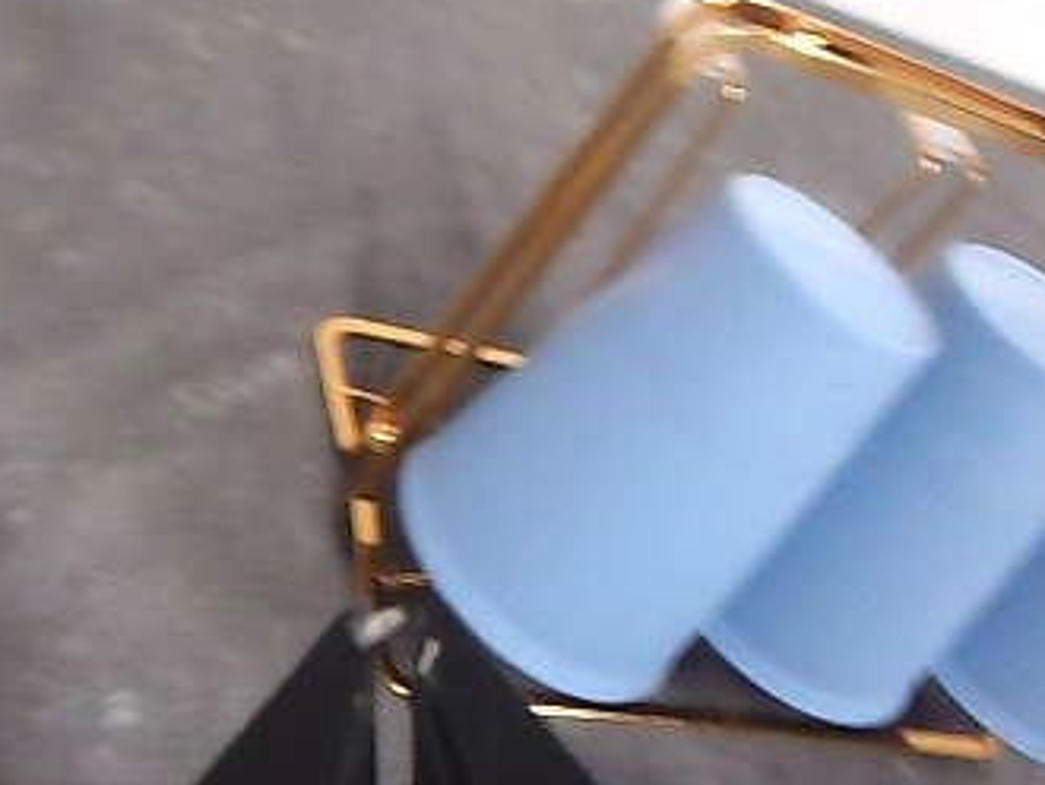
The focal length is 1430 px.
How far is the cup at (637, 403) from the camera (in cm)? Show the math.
True size ≈ 6.8 cm
Opposite edges: (560, 326), (775, 541)
Size in pixels = √((775 − 560)² + (541 − 326)²) = 304 px
Depth = focal length × true size / size in pixels = 1430 × 6.8 / 304 = 32.0 cm
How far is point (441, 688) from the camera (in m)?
0.105
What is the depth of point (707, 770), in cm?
40.2
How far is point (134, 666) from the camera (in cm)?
33.8
